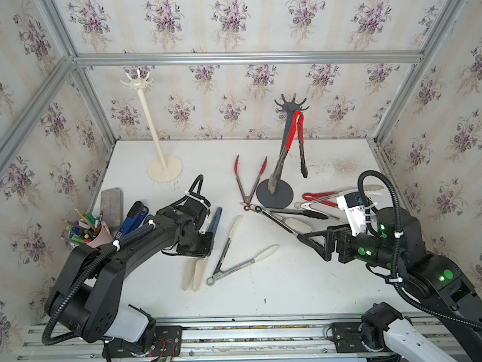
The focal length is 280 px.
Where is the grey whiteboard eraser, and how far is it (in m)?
(111, 200), 0.996 m
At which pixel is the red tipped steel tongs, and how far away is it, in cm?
(246, 198), 102.5 cm
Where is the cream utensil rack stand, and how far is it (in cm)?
(162, 168), 112.1 cm
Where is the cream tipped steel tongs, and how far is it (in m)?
(218, 273), 0.845 m
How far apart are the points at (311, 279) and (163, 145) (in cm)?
81.4
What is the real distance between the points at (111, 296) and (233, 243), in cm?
52.9
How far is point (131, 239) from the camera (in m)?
0.521
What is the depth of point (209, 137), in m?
1.262
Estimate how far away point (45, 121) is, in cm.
85.5
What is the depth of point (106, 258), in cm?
46.1
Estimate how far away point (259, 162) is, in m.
1.145
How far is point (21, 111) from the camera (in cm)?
74.6
